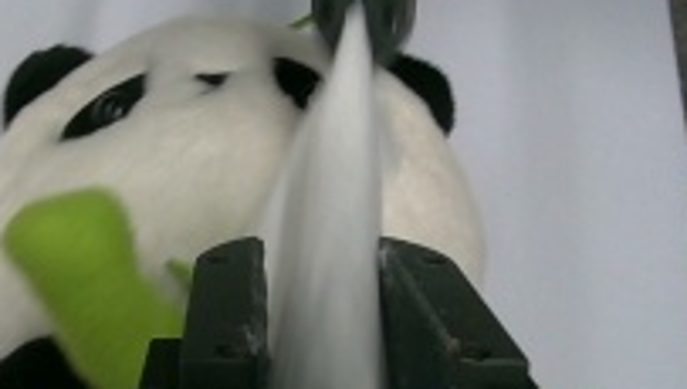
[request] Between the spot at (539, 279) and the spot at (194, 177), which is at greater depth? Format: JSON
[reply] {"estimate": "spot at (539, 279)"}
[request] What is the range offset of the spot at (489, 285) behind the spot at (336, 339) (cm)? Format: JSON
[reply] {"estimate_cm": 16.6}
[request] does the camera sit more than 8 cm from the spot at (248, 82)
Format: JSON
[reply] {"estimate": true}
